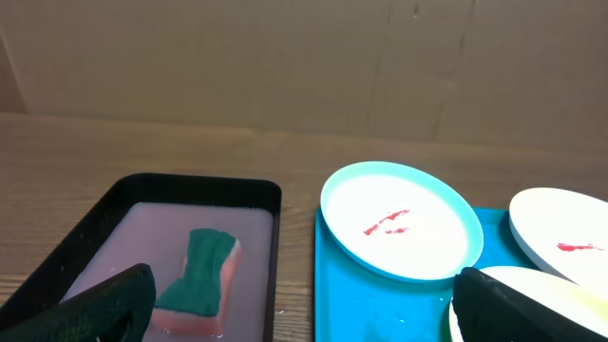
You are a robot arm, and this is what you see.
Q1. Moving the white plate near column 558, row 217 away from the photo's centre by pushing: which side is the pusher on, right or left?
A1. left

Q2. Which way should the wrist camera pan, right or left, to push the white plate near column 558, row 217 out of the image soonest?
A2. left

